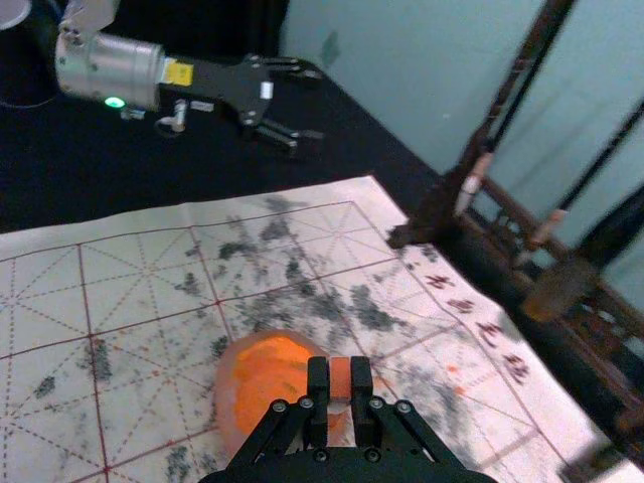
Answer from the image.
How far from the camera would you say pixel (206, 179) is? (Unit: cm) 46.6 cm
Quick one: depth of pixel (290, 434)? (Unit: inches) 4.8 in
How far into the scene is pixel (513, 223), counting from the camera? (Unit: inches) 14.0 in
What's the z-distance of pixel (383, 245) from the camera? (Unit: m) 0.439 m
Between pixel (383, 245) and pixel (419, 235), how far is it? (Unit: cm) 4.0 cm
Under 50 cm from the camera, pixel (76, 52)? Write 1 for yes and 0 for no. 1
